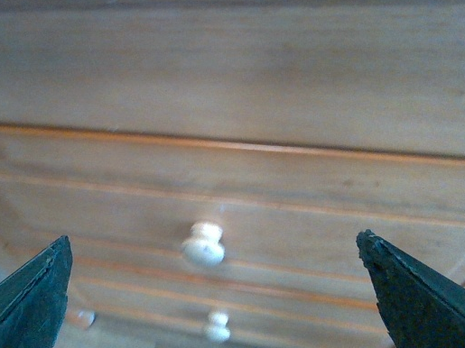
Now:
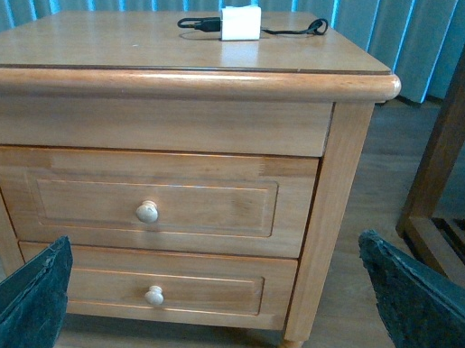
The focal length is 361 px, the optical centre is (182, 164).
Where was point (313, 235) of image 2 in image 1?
out of view
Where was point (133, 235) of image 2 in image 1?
[178, 261]
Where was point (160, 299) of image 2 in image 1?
[224, 337]
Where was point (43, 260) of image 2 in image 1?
on the gripper
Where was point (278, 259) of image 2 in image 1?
hidden
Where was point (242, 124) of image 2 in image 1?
out of view
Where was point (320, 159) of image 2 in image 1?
out of view
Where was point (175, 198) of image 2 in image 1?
[261, 224]
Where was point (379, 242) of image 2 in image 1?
on the gripper
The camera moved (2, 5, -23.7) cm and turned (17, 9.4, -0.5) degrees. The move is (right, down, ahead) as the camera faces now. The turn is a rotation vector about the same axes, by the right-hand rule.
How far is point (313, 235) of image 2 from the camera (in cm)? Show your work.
In image 1: out of view, so can't triangulate
Depth ≈ 43.2 cm
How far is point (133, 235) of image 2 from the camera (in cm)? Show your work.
In image 1: (178, 261)
Lens distortion: small
With the camera's turn undone = (178, 261) rotated by (-17, -9.4, 0.5) degrees = (111, 393)
Shift in y = 393 - 235 = 158 px
Pixels from centre = 393 - 164 = 229 px
Depth = (focal length · move down - pixels from centre · move ahead) / shift = (361 · 5 - 229 · (-23.7)) / 158 = (1805 - (-5427.3)) / 158 = 7232.3 / 158 = 45.8 cm
